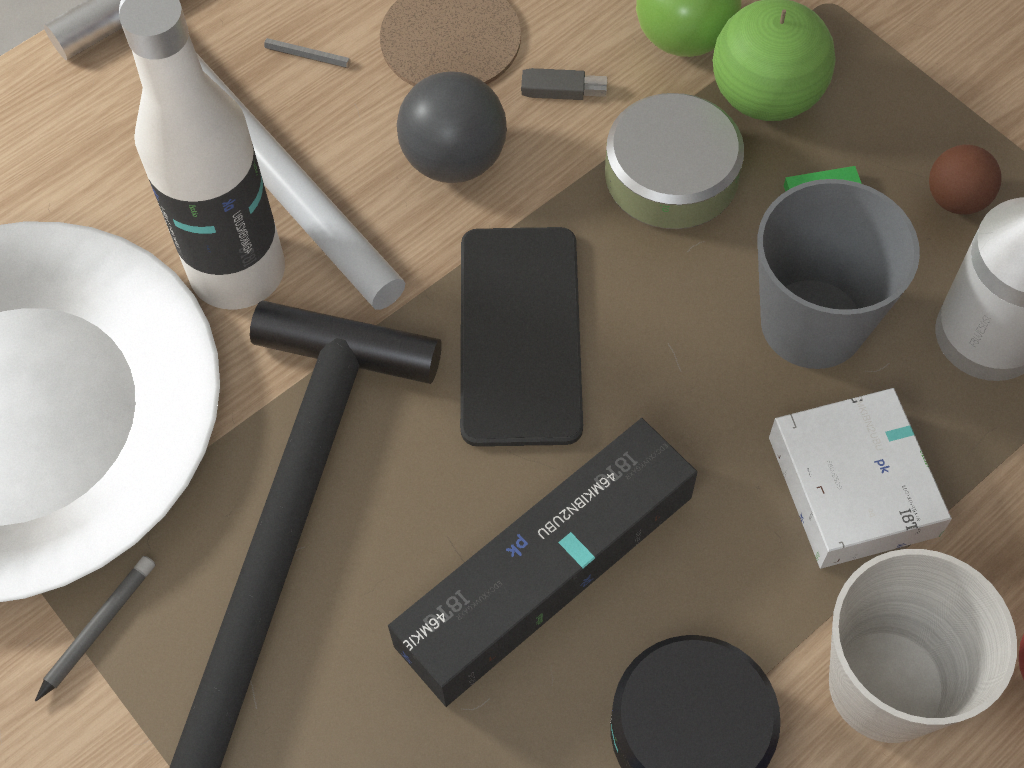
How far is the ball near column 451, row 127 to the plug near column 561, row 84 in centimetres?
Roughly 11.1 centimeters.

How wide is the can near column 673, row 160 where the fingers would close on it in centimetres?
Roughly 8.3 centimeters.

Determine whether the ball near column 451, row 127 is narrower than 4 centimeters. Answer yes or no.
No.

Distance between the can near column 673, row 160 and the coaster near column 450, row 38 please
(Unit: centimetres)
Roughly 19.2 centimeters.

